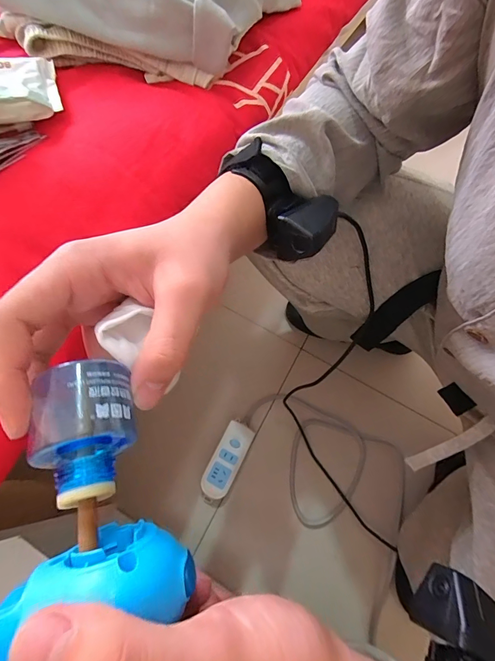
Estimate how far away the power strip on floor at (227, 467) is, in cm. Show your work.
Opposite edges: (245, 423), (207, 501)
True size ≈ 15.6 cm
Size in pixels = √((245 - 207)² + (501 - 423)²) = 87 px
Focal length ≈ 360 px
Distance = focal length × true size / size in pixels = 360 × 15.6 / 87 = 64.6 cm
